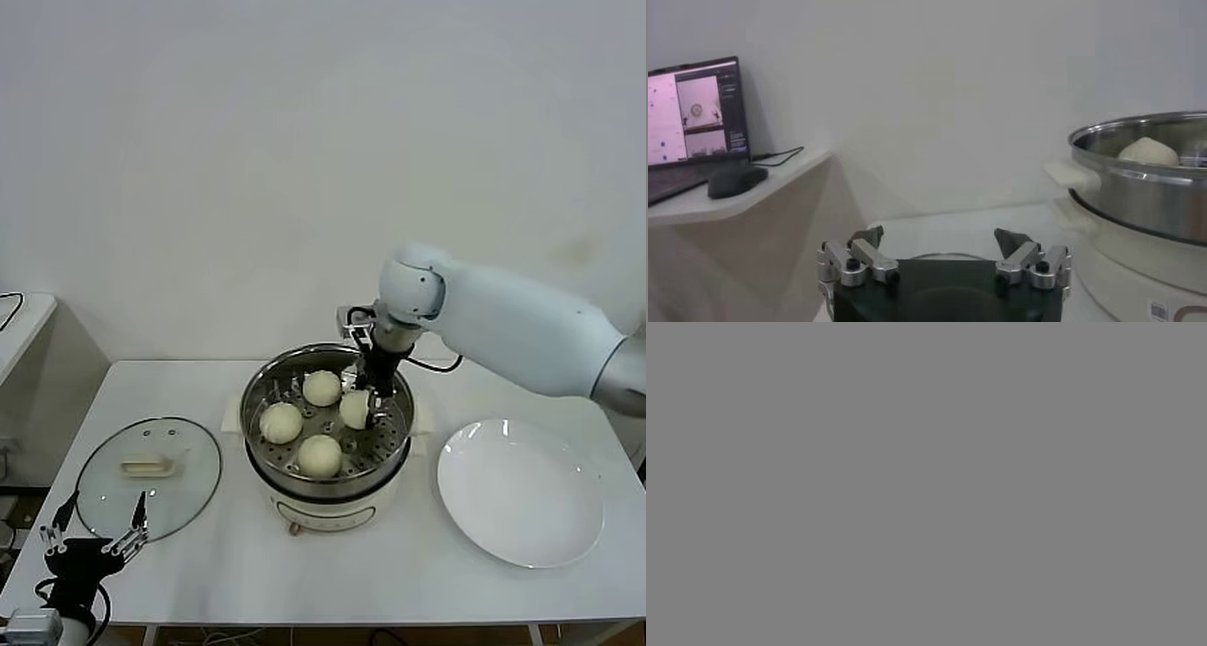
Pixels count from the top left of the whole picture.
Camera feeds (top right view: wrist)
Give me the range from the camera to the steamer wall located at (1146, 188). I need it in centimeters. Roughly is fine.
~28 cm

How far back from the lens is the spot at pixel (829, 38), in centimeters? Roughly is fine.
~66 cm

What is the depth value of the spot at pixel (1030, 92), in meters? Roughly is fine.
~0.64 m

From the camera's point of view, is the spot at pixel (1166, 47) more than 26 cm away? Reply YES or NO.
YES

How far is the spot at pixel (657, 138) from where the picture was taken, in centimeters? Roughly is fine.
~71 cm

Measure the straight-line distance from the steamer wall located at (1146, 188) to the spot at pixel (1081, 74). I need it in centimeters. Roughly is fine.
~42 cm

